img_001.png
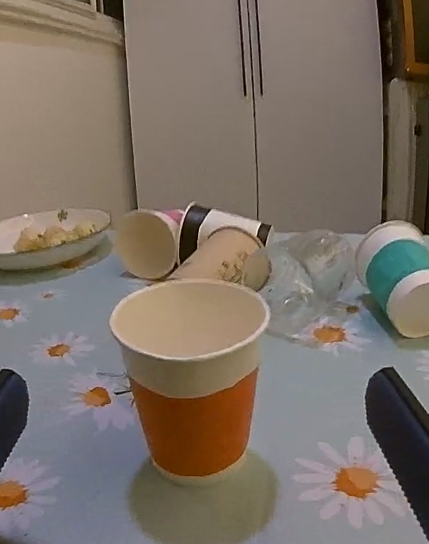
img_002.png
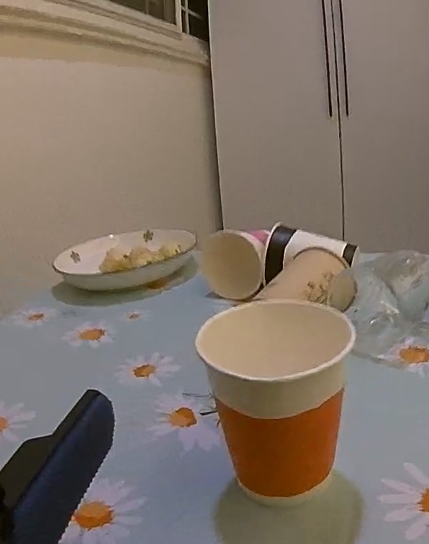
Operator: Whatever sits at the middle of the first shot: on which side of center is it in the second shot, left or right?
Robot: right
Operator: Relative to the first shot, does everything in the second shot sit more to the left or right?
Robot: right
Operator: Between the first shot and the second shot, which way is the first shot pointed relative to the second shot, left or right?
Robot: right
